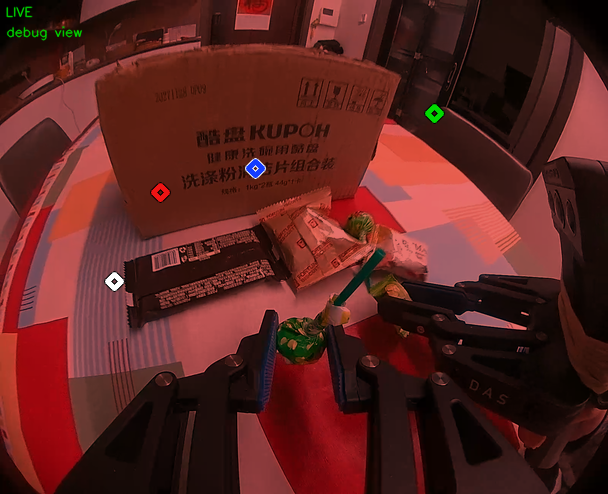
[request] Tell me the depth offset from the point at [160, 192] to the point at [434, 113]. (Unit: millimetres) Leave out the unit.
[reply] 357
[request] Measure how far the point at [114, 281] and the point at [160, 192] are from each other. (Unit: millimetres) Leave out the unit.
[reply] 86
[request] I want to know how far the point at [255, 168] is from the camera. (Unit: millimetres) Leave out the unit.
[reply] 172
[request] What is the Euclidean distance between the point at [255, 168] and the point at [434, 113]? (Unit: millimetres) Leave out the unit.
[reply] 652
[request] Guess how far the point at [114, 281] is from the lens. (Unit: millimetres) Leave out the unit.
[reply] 150
